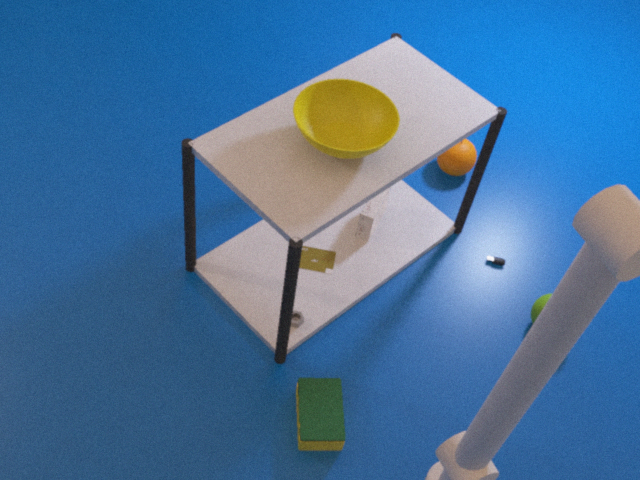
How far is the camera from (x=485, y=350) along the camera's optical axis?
1.427 meters

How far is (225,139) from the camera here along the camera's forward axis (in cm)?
124.2

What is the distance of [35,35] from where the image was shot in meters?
1.845

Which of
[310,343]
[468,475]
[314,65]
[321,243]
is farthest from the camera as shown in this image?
[314,65]

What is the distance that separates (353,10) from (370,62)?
698mm

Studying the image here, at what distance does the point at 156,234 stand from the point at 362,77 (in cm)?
48.7

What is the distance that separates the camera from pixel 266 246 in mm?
1505

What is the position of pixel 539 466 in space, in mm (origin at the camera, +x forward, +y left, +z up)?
(1295, -355, -367)

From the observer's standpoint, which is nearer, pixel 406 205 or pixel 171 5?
pixel 406 205

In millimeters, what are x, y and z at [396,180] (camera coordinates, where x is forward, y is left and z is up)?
(1236, -118, 92)

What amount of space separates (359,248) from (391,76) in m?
0.335

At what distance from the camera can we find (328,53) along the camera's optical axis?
192.2 centimetres

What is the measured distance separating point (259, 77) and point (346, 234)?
0.503 metres

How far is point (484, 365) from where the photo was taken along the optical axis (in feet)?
4.614

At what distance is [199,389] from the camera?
131.6 cm

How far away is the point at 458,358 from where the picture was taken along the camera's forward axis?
4.625 ft

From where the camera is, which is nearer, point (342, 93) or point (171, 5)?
point (342, 93)

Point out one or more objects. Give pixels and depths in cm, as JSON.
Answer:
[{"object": "card", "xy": [317, 259], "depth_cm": 149.7}, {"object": "bowl", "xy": [345, 117], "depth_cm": 129.6}]
